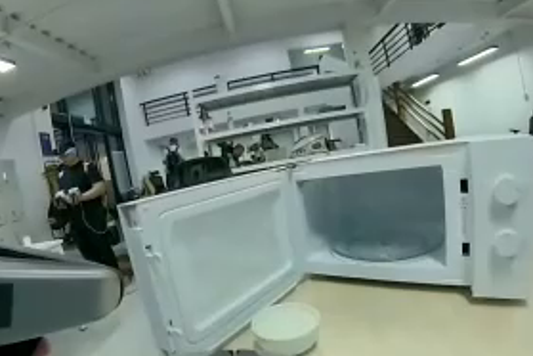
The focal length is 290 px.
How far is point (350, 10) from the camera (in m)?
3.15
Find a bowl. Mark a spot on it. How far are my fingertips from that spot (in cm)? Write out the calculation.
Where the fingertips would meet: at (218, 343), depth ≈ 10.7 cm
Bowl: at (285, 328), depth ≈ 40.2 cm
Ahead = object depth − fingertip depth = 40.2 − 10.7 = 29.5 cm
Right of the fingertips ≈ 7.9 cm
Down from the fingertips ≈ 12.3 cm
Straight-line distance = √(ahead² + right² + down²) = √(29.5² + 7.9² + 12.3²) = 32.9 cm
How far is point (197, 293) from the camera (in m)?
0.42
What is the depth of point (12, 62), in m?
2.28
